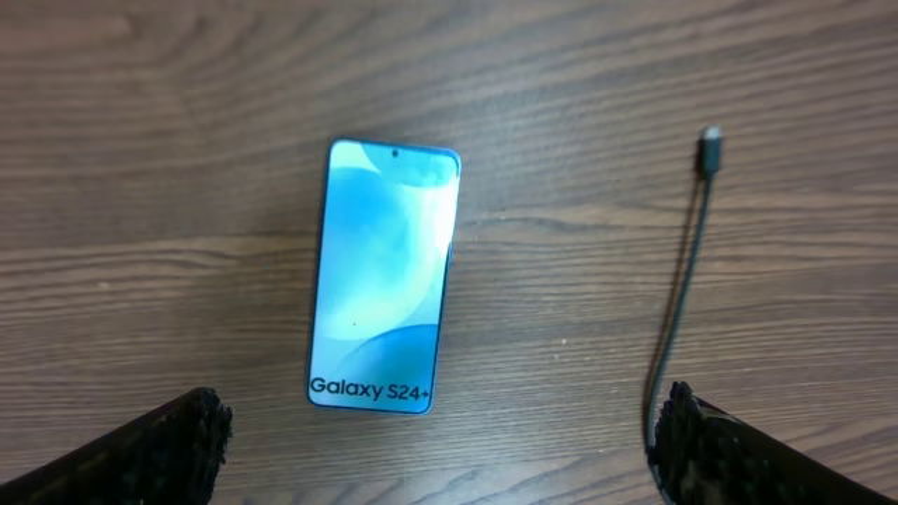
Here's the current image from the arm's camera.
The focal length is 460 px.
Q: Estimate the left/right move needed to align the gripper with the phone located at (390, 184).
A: left: 3.3 centimetres
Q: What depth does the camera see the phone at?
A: about 25.8 centimetres
